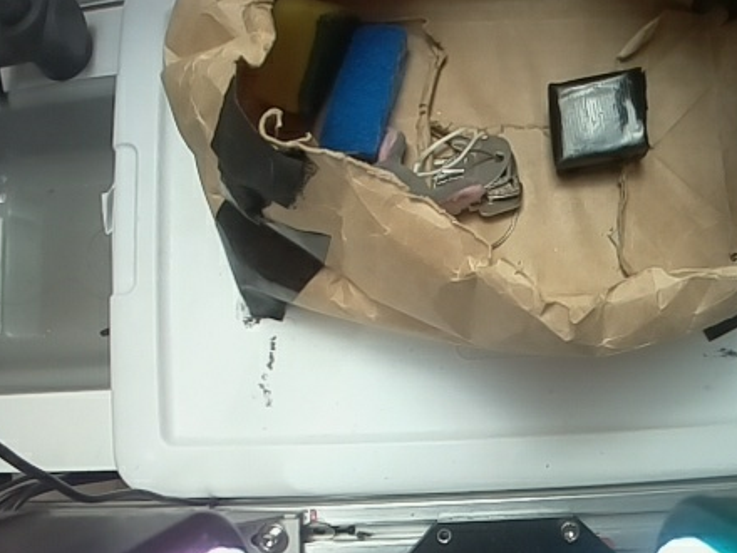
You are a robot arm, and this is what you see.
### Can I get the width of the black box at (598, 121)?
About 4.7 cm.

